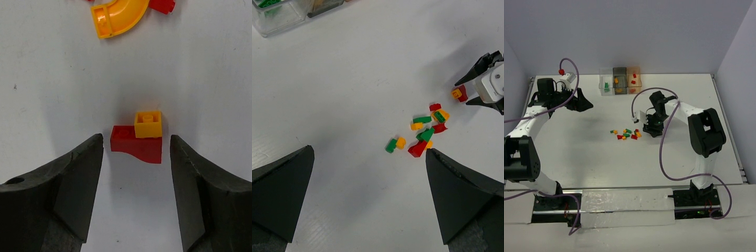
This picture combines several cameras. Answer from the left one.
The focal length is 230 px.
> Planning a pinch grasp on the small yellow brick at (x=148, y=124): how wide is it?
16 mm
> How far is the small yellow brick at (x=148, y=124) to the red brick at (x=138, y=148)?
18 mm
